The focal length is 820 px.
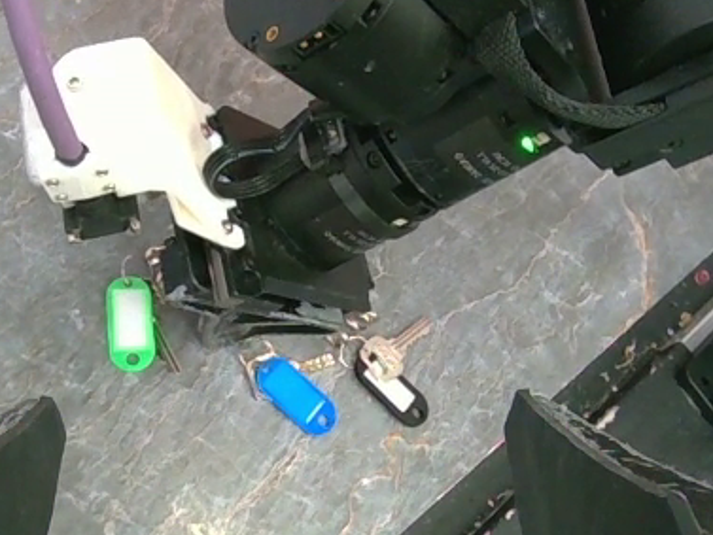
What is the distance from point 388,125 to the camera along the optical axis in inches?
10.18

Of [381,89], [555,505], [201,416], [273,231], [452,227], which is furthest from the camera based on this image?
[452,227]

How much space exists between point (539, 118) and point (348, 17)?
2.96 inches

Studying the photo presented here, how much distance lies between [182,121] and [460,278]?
24.9 cm

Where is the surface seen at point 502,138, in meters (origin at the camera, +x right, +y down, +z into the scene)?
(0.045, -0.040, 0.262)

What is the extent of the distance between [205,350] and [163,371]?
0.95 inches

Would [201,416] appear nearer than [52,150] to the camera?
No

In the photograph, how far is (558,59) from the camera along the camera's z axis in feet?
0.762

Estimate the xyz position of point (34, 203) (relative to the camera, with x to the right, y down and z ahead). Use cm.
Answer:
(-16.2, -3.2, 40.2)

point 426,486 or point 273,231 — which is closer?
point 273,231

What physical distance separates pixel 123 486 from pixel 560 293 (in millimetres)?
292

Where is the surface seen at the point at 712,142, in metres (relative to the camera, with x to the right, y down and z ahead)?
(0.102, -0.036, 0.247)

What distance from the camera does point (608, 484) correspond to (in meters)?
0.104

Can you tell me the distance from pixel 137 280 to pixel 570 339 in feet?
0.864

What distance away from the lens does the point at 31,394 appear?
0.362m

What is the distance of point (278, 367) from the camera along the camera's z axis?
0.409 m

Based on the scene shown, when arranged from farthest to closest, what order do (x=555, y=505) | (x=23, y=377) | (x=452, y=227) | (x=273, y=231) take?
(x=452, y=227)
(x=23, y=377)
(x=273, y=231)
(x=555, y=505)

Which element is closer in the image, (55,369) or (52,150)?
(52,150)

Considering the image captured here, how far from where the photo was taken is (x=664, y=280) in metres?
0.562

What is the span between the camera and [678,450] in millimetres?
500

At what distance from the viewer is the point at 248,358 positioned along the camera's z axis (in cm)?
41.4

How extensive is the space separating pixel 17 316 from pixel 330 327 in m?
0.149

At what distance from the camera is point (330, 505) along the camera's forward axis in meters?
0.398
